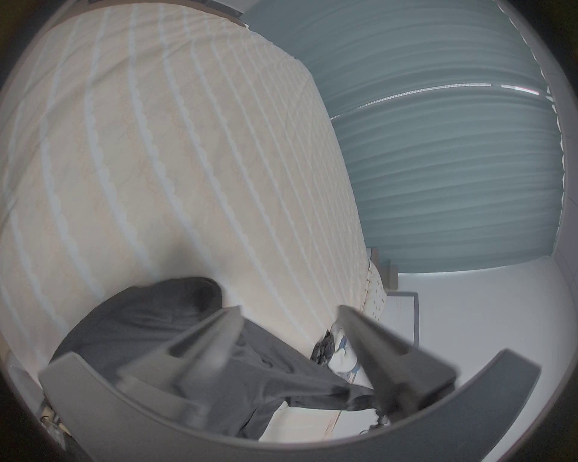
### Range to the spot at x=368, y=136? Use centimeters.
107 centimeters

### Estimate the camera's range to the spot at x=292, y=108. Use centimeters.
49 centimeters

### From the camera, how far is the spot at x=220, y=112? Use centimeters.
26 centimeters

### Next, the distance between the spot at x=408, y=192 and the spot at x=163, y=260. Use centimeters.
157 centimeters

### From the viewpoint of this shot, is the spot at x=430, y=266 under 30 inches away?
No

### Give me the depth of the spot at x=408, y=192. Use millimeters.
1121 millimeters

